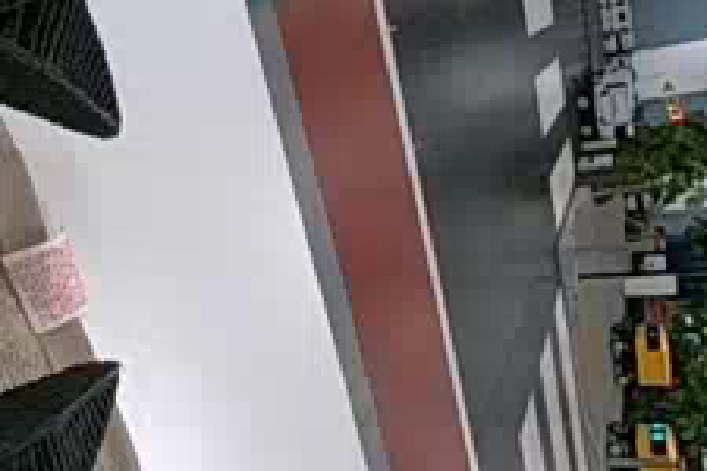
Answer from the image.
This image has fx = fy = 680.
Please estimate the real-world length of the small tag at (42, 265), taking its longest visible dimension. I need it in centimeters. 2.5
